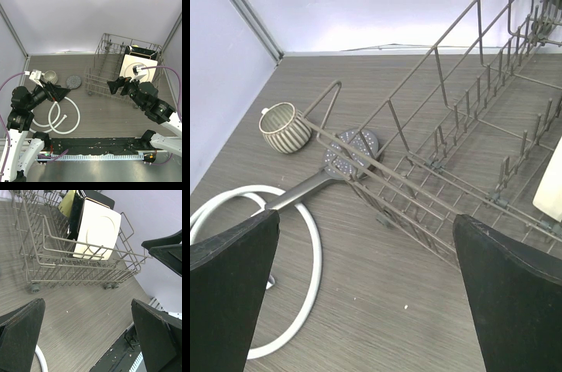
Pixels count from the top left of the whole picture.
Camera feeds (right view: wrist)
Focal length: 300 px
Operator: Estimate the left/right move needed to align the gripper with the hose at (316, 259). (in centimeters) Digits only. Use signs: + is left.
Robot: 8.6
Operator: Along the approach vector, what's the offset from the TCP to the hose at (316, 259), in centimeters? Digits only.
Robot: 14.6
